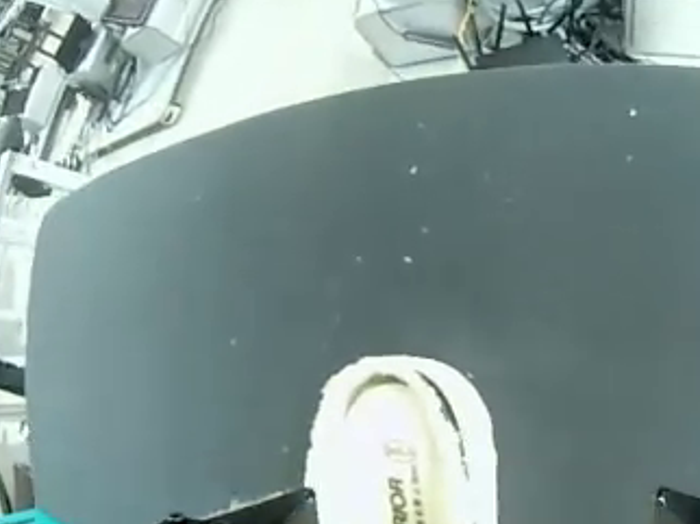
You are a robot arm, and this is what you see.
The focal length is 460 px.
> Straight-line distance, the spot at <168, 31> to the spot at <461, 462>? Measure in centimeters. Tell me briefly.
I get 191.2 cm.
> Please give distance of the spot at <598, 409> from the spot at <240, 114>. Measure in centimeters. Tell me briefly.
Roughly 151.0 cm in a straight line.
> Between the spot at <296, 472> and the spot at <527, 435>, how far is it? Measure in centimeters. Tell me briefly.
My estimate is 13.9 cm.
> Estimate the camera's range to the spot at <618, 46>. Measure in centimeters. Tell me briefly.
81.1 cm or so.
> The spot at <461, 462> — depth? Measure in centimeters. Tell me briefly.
It's 15.7 cm away.
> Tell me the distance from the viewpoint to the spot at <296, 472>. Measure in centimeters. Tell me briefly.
That's 25.4 cm.
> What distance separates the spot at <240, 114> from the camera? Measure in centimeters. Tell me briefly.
148.5 cm or so.
